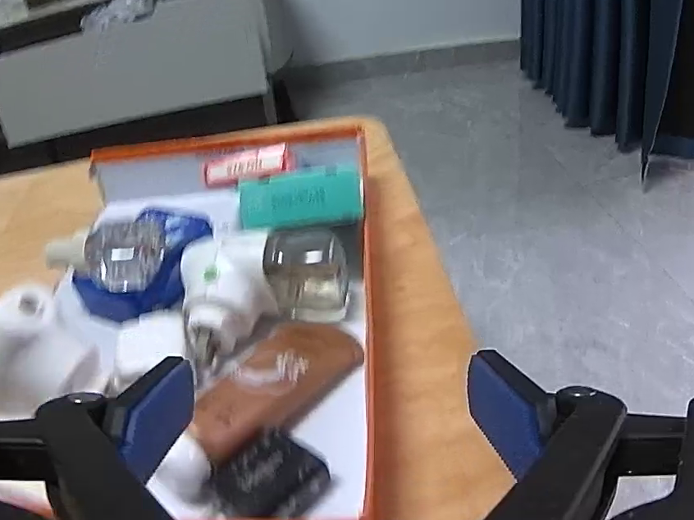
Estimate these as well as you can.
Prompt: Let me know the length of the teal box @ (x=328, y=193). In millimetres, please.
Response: 71 millimetres

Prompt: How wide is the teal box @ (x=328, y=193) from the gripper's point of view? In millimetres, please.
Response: 32 millimetres

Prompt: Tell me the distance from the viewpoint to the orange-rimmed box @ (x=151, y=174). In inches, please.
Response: 19.4 inches

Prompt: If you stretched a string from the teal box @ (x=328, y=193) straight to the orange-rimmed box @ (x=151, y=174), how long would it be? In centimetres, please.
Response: 20.7 centimetres

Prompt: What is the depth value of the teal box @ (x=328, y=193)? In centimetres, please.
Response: 34.8 centimetres

